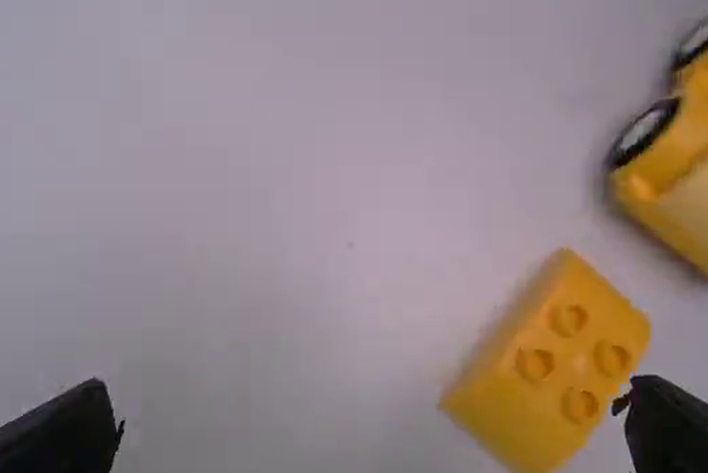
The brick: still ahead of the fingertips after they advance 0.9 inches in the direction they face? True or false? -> True.
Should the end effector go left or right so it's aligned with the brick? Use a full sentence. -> For alignment with the brick, the direction of travel is right.
